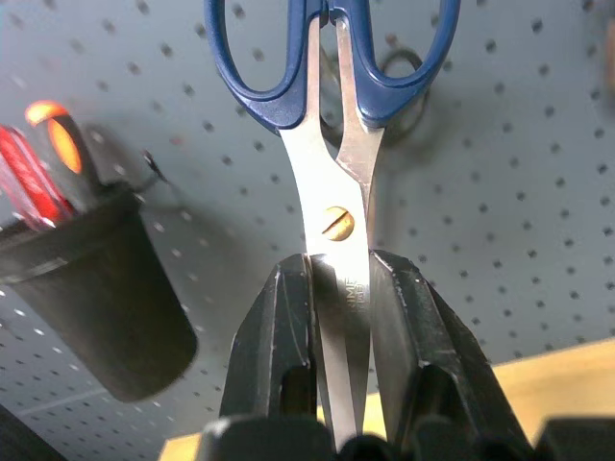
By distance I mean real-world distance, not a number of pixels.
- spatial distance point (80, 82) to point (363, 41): 21.0cm
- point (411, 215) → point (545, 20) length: 13.1cm
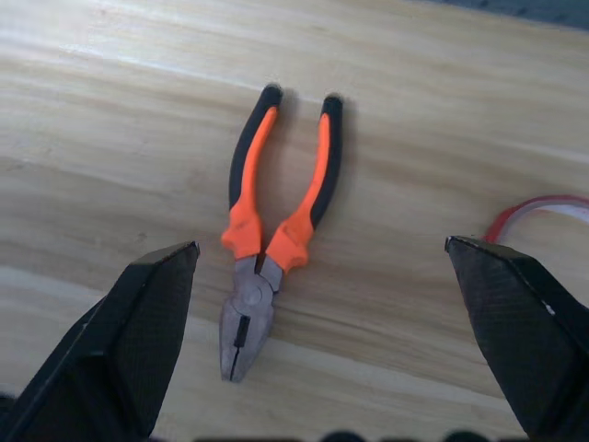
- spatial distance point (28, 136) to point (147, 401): 20.1cm
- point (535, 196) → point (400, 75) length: 10.4cm
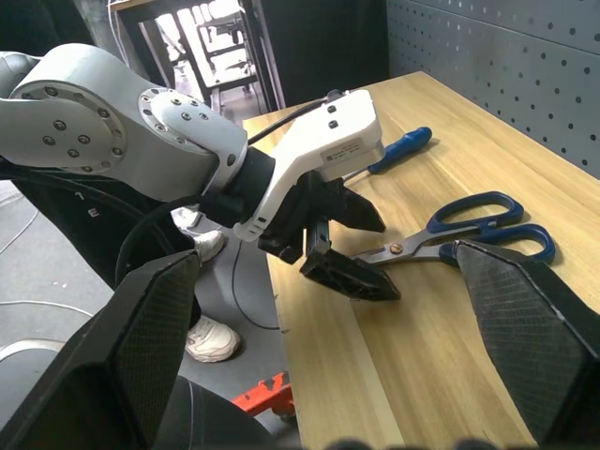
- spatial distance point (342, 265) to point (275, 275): 8.2cm
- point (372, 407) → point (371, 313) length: 6.3cm
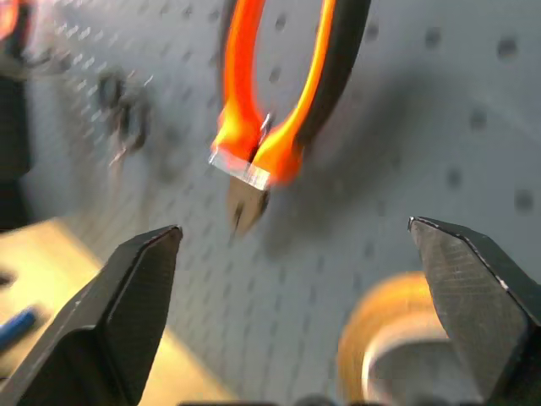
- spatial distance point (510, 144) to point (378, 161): 5.0cm
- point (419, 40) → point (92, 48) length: 27.4cm
